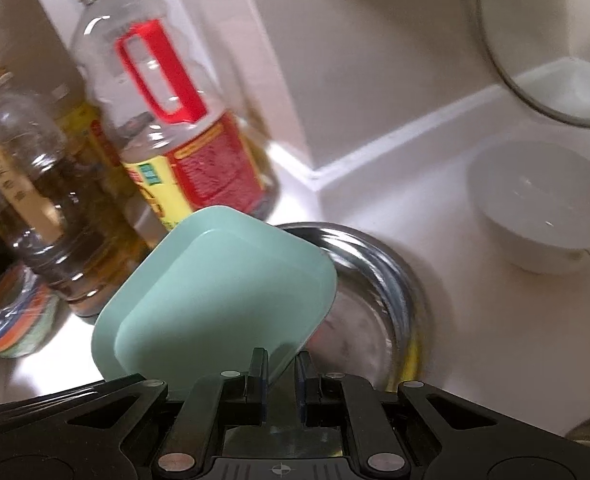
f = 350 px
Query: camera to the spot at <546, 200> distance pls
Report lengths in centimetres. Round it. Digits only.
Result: 23
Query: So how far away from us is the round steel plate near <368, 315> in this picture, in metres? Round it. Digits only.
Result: 0.23
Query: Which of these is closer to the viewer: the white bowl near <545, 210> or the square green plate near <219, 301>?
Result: square green plate
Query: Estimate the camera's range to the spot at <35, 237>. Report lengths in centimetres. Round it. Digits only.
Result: 25
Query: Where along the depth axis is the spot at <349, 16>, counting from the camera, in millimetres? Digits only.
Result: 228
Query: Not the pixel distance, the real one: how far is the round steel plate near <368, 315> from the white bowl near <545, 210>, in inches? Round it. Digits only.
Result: 6
